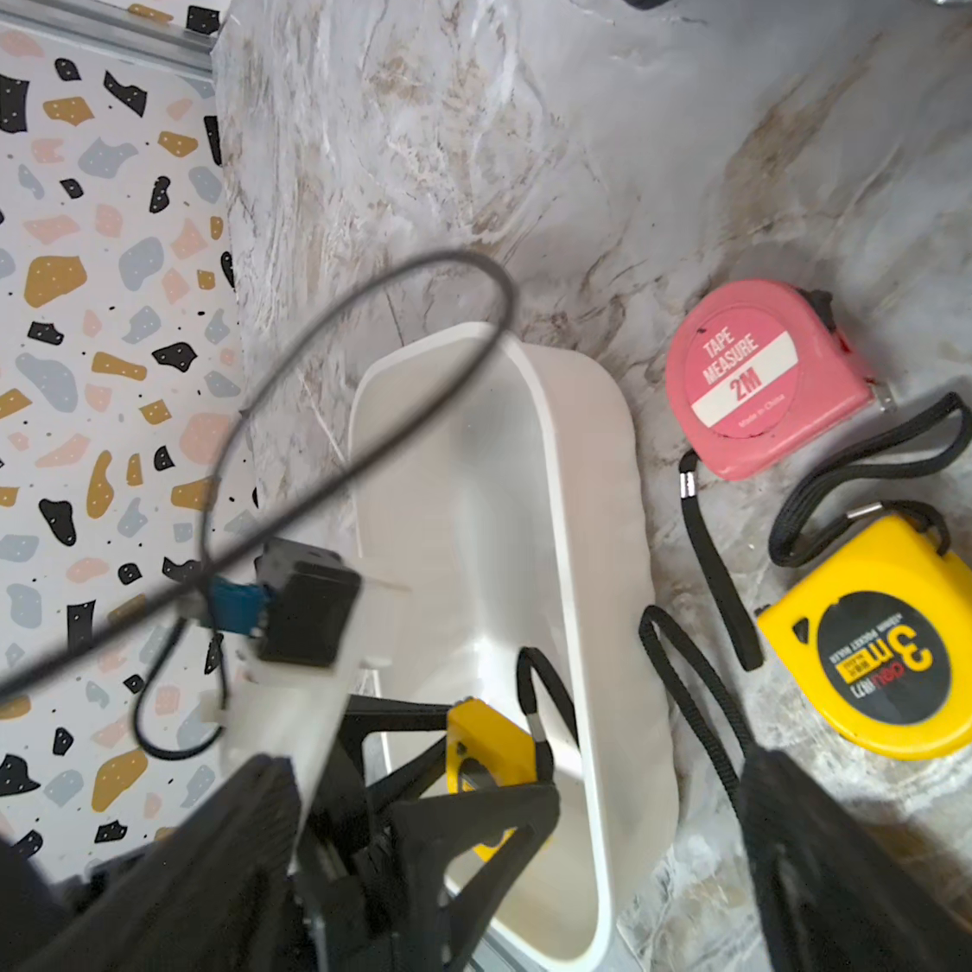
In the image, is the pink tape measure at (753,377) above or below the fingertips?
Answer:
above
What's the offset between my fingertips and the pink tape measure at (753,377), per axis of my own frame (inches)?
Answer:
3.0 in right, 0.8 in up and 4.8 in forward
